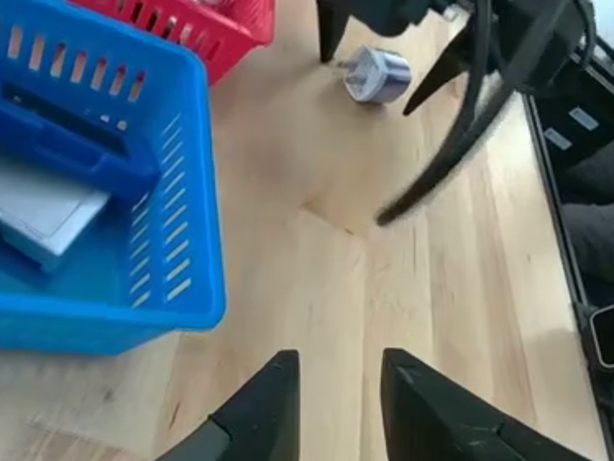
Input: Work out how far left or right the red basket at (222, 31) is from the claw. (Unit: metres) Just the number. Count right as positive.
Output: -0.042
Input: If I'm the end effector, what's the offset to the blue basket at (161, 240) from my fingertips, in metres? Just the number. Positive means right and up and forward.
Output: -0.057, 0.005, 0.080
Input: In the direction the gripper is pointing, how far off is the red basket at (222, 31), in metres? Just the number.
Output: 0.153
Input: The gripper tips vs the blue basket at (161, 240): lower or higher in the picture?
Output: lower
